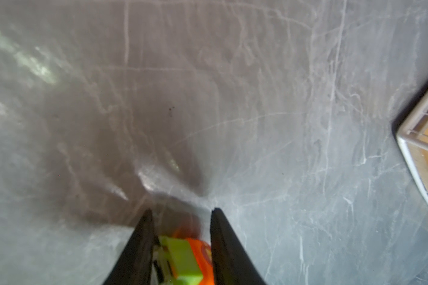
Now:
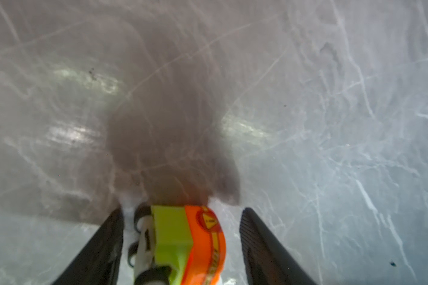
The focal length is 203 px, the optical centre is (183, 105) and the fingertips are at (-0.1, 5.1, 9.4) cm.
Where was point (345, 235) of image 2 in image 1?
[279, 278]
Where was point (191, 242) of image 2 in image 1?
[201, 277]
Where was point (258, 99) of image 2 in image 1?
[269, 165]
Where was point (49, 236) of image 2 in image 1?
[45, 253]
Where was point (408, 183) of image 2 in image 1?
[325, 243]
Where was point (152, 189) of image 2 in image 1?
[167, 219]
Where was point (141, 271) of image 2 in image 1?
out of view
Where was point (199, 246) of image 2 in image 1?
[207, 280]
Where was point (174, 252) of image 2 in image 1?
out of view
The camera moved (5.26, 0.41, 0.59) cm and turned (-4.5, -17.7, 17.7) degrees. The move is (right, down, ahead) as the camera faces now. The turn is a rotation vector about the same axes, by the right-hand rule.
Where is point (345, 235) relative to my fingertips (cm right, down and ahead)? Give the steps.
Match in image 1: (279, 278)
Lens distortion: small
Without the rotation = (279, 278) rotated by (4.5, 17.7, -17.7) degrees = (423, 240)
Shift in x = 423 − 345 = 78 px
Pixels from centre = 423 − 183 = 240 px
Depth = (focal length × move right − pixels from centre × move ahead) / shift = (203 × 5.26 − 240 × 0.59) / 78 = (1067.78 − 141.6) / 78 = 926.18 / 78 = 11.9 cm
Right of the camera ≈ 9.5 cm
Down from the camera ≈ 7.2 cm
Offset = (right, down, depth) − fingertips = (9.5, 7.2, 11.9) − (-0.1, 5.1, 9.4) = (9.6, 2.1, 2.5) cm
Would the fingertips close on that exact spot? no
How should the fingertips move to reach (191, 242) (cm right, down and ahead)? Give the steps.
Match in image 1: (201, 277)
Lens distortion: small
Without the rotation = (201, 277) rotated by (4.5, 17.7, -17.7) degrees = (318, 246)
Shift in x = 318 − 191 = 127 px
Pixels from centre = 318 − 183 = 135 px
Depth = (focal length × move right − pixels from centre × move ahead) / shift = (203 × 5.26 − 135 × 0.59) / 127 = (1067.78 − 79.65) / 127 = 988.13 / 127 = 7.8 cm
Right of the camera ≈ 0.3 cm
Down from the camera ≈ 5.0 cm
Offset = (right, down, depth) − fingertips = (0.3, 5.0, 7.8) − (-0.1, 5.1, 9.4) = (0.4, -0.1, -1.6) cm
Would the fingertips close on that exact spot? yes
